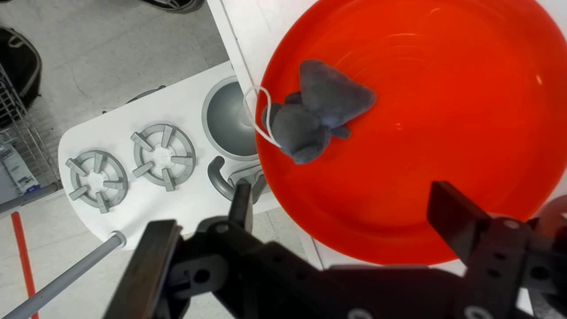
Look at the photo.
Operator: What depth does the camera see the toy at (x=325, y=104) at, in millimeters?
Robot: 192 mm
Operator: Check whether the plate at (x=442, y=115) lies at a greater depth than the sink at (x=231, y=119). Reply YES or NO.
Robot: NO
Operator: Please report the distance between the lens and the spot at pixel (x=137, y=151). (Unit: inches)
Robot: 26.1 in
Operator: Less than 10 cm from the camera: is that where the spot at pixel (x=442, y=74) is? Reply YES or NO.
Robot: NO
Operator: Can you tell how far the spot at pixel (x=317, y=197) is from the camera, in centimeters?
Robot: 23.0 cm
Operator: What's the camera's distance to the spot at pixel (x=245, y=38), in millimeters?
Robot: 222 mm
